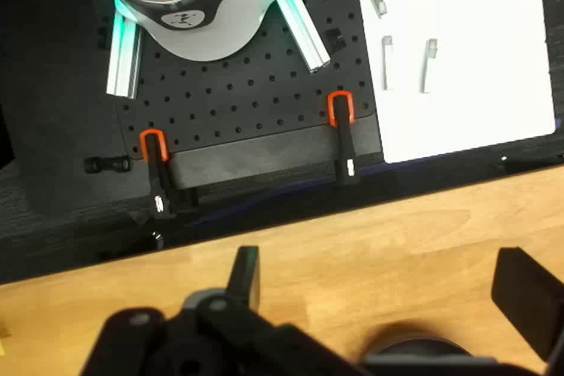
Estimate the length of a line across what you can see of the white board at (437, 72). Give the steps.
Actual size ~ 20.5 cm
Edge pixels: (373, 81), (548, 59)
Size in the image = sqrt((548 - 373)**2 + (81 - 59)**2) = 176 px
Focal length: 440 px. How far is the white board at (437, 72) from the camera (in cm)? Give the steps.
Depth = focal length * actual size / size in the image = 440 * 20.5 / 176 = 51.2 cm
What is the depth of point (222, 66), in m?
0.53
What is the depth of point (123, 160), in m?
0.55
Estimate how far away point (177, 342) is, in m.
0.11
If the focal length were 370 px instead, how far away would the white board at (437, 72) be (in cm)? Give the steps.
Depth = focal length * actual size / size in the image = 370 * 20.5 / 176 = 43.1 cm
